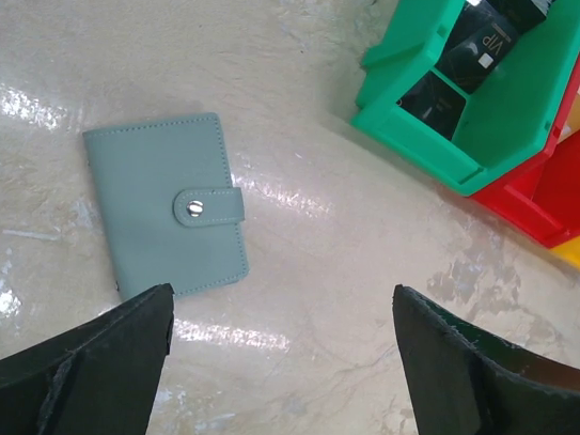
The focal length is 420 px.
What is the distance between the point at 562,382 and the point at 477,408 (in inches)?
0.73

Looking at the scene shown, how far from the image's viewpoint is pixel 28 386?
0.224 ft

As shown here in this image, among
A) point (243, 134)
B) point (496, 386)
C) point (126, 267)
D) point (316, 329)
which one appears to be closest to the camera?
point (496, 386)

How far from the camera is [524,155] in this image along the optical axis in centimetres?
28.7

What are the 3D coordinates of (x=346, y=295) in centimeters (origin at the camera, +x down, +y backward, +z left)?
(6.1, -32.3, -4.4)

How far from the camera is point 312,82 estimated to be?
0.952 ft

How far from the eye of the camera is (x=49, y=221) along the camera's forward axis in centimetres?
23.4

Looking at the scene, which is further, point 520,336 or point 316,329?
point 520,336

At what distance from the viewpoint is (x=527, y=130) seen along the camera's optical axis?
288mm

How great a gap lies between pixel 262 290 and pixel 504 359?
0.733 ft

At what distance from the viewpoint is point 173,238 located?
245 mm

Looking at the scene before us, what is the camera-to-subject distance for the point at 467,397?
81mm

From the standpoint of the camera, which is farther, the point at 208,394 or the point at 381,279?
the point at 381,279

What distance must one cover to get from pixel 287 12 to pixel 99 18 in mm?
116

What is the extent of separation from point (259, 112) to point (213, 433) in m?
0.223

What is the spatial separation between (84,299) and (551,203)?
15.51 inches

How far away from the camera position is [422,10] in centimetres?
26.4

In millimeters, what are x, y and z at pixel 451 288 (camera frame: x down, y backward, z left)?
(64, -370, -146)

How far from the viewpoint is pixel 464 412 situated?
83 millimetres

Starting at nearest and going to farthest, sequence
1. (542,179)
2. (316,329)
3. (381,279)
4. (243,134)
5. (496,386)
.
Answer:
(496,386), (243,134), (316,329), (381,279), (542,179)

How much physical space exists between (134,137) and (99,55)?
0.051 m

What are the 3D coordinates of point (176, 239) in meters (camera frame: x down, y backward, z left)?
(0.013, -0.246, 0.066)

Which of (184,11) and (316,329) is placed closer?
(184,11)
